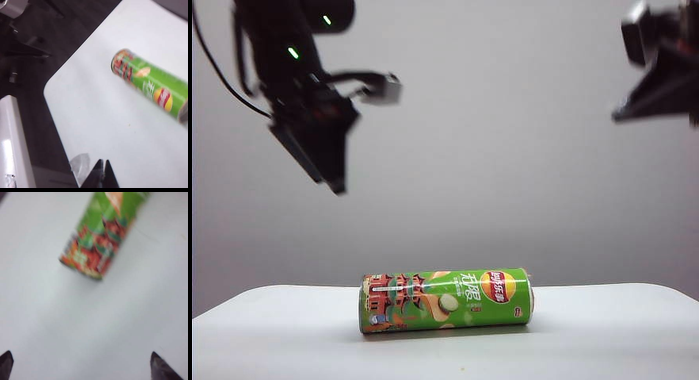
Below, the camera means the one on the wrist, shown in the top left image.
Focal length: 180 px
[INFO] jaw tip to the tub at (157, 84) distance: 10.0 in
